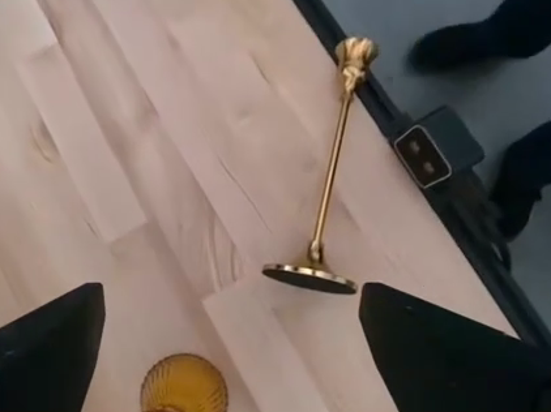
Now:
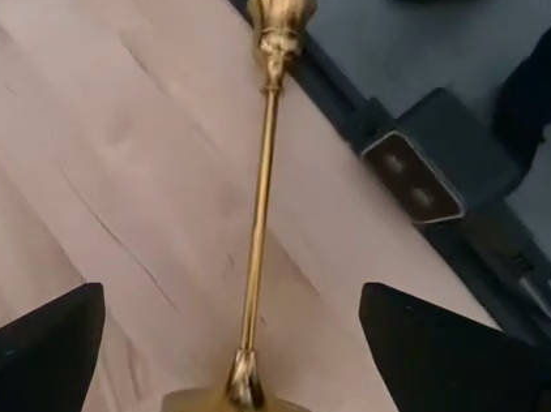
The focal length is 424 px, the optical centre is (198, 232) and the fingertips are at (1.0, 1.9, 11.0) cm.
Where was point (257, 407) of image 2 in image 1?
[321, 263]
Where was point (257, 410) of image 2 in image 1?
[321, 264]
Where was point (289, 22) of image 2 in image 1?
[361, 60]
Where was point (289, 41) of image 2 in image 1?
[360, 71]
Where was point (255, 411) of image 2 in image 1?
[319, 264]
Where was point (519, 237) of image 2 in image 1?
[482, 196]
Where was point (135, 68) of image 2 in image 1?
[257, 75]
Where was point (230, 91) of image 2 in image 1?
[317, 98]
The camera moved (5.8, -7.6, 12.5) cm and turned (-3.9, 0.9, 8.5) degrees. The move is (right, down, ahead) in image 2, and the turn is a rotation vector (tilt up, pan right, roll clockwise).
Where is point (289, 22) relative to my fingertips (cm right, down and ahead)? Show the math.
Match in image 1: (361, 60)
Lens distortion: small
Without the rotation = (361, 60) rotated by (3.9, -0.9, -8.5) degrees = (329, 4)
Shift in x = 329 - 289 = 40 px
Pixels from centre = 329 - 198 = 131 px
Depth = (focal length * move right - pixels from centre * move ahead) / shift = (424 * 5.8 - 131 * 12.5) / 40 = (2459.2 - 1637.5) / 40 = 821.7 / 40 = 20.5 cm
Right of the camera = (x - centre x) * depth / focal length = (289 - 198) * 20.5 / 424 = 4.4 cm
Down from the camera = (y - centre y) * depth / focal length = (22 - 232) * 20.5 / 424 = -10.2 cm
Offset = (right, down, depth) - fingertips = (4.4, -10.2, 20.5) - (1.0, 1.9, 11.0) = (3.4, -12.1, 9.5) cm
Between the fingers? no
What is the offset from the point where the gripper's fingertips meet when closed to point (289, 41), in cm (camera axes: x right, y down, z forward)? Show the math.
Match in image 1: (360, 71)
Lens distortion: small
Without the rotation = (360, 71) rotated by (3.9, -0.9, -8.5) degrees = (329, 16)
Shift in x = 329 - 289 = 40 px
Pixels from centre = 329 - 198 = 131 px
Depth = (focal length * move right - pixels from centre * move ahead) / shift = (424 * 5.8 - 131 * 12.5) / 40 = (2459.2 - 1637.5) / 40 = 821.7 / 40 = 20.5 cm
Right of the camera = (x - centre x) * depth / focal length = (289 - 198) * 20.5 / 424 = 4.4 cm
Down from the camera = (y - centre y) * depth / focal length = (41 - 232) * 20.5 / 424 = -9.2 cm
Offset = (right, down, depth) - fingertips = (4.4, -9.2, 20.5) - (1.0, 1.9, 11.0) = (3.4, -11.1, 9.5) cm
Between the fingers? no
